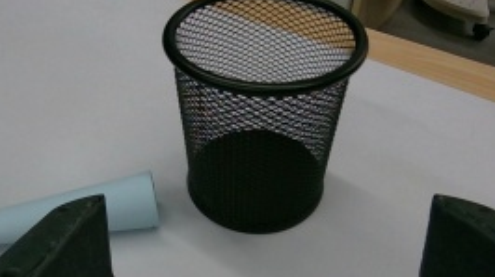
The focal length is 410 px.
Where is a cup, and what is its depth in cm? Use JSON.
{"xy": [265, 108], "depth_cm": 16.3}
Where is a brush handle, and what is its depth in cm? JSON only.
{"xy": [131, 203], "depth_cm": 21.1}
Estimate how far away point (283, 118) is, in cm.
16.8
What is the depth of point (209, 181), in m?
0.211
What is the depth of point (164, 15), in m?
0.401
